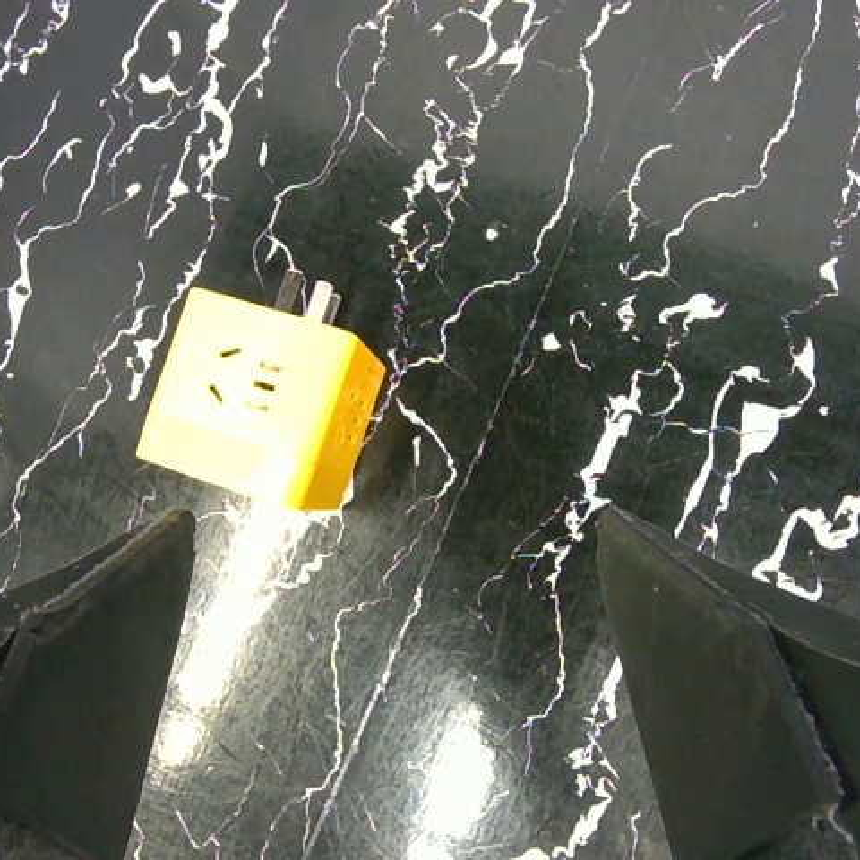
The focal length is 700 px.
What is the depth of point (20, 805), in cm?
8.3
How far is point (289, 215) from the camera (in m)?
0.29
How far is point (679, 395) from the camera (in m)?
0.26
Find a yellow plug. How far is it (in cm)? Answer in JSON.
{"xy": [264, 398], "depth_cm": 21.9}
